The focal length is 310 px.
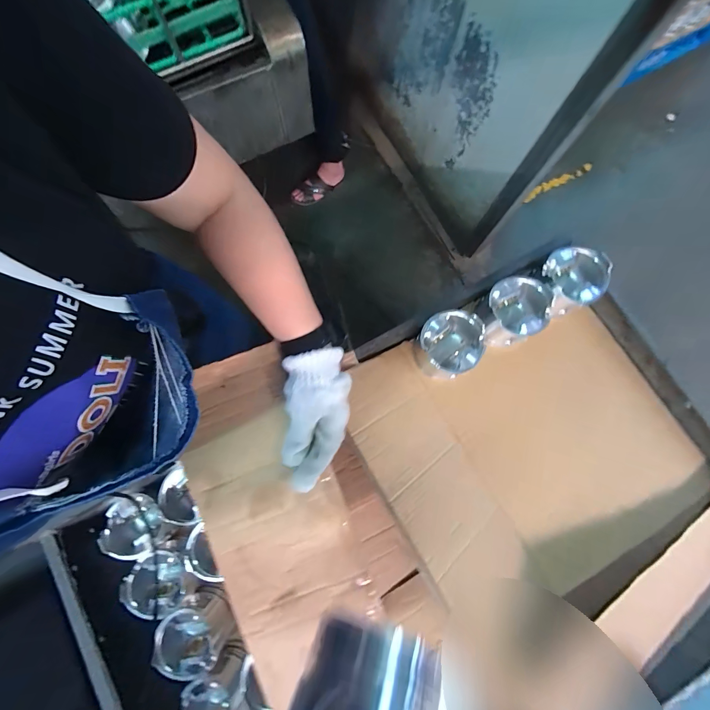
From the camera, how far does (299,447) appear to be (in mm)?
345

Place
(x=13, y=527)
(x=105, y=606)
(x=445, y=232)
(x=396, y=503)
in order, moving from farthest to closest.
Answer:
(x=445, y=232) → (x=105, y=606) → (x=396, y=503) → (x=13, y=527)

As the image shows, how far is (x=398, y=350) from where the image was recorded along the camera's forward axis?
61.6cm

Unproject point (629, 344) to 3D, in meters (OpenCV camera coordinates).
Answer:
(0.542, -0.021, 0.608)

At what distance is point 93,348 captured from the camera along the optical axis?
20.4 cm

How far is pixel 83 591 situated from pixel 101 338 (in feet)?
2.084

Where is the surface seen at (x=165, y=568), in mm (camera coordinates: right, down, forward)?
(-367, 413, 595)

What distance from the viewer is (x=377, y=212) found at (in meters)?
1.288

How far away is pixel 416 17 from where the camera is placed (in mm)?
929

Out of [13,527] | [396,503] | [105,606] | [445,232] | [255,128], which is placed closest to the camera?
[13,527]

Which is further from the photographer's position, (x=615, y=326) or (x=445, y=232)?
(x=445, y=232)

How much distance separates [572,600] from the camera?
0.525 metres

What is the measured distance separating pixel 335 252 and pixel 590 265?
92.4cm

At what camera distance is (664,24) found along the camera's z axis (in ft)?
1.748

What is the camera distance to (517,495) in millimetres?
560

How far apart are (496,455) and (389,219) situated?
1.034 m

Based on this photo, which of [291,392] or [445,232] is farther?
[445,232]

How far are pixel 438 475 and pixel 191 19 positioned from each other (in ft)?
3.528

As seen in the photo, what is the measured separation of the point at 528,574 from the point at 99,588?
0.798 meters

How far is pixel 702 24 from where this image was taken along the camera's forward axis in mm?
1330

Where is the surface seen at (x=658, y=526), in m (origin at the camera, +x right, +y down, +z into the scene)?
(0.546, 0.308, 0.553)

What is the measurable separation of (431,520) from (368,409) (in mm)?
208

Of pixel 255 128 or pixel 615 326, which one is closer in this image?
pixel 615 326
